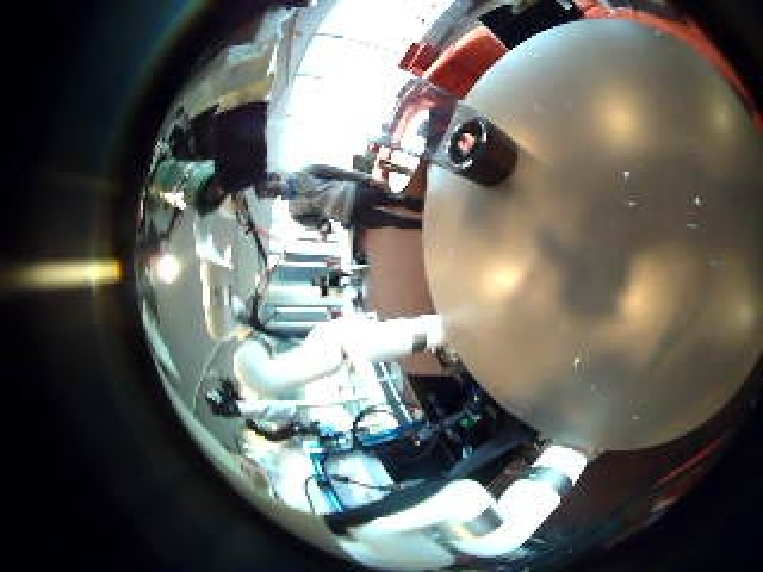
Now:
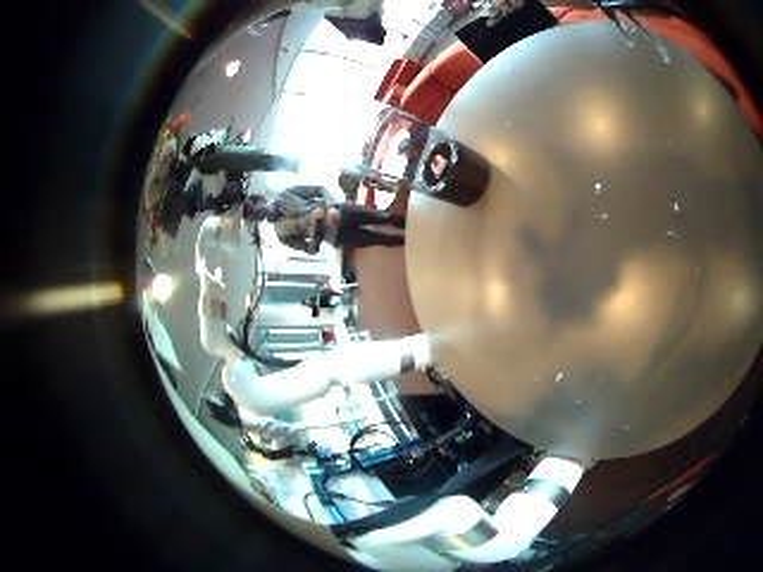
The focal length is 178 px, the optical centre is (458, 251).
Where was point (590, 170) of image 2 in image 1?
[612, 161]
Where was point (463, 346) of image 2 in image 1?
[477, 328]
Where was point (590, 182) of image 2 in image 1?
[612, 172]
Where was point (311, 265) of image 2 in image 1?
[321, 246]
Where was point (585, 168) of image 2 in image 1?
[609, 158]
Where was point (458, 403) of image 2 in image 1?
[465, 386]
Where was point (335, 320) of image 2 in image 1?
[343, 300]
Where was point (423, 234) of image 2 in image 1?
[443, 213]
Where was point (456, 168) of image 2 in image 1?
[485, 146]
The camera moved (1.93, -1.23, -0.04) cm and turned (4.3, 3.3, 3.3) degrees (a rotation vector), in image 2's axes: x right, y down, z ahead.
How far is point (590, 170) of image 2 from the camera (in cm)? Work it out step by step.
Match in image 1: (612, 161)
Lens distortion: too large to triangulate
Estimated depth ~ 19.5 cm
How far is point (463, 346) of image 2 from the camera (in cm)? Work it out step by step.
Match in image 1: (477, 328)
Lens distortion: small
Without the rotation = (477, 328) rotated by (-4.3, -3.3, -3.3) degrees = (472, 343)
Disparity in x = 472 - 463 = 9 px, too small to triangulate
Estimated depth ~ 34.8 cm
